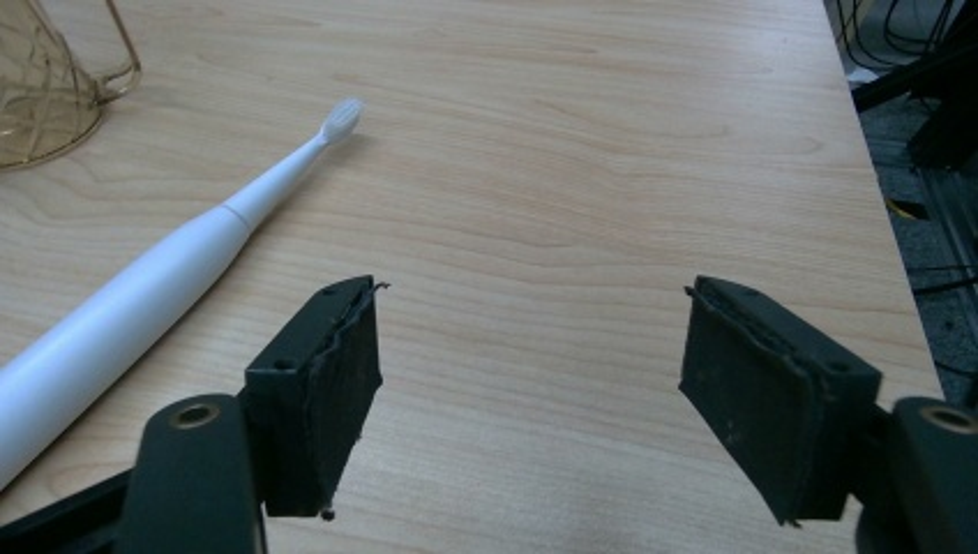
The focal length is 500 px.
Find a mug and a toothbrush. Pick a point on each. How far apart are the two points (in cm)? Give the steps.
Mug: at (56, 98), depth ~ 23.8 cm
Toothbrush: at (63, 372), depth ~ 15.5 cm
Offset in the image plane ~ 13.7 cm
Depth offset = 23.8 - 15.5 = 8.3 cm
Distance = sqrt(offset in the image plane**2 + depth offset**2) = sqrt(13.7**2 + 8.3**2) = 16.0 cm
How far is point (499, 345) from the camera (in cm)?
17.7
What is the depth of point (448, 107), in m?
0.263
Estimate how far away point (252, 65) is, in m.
0.292
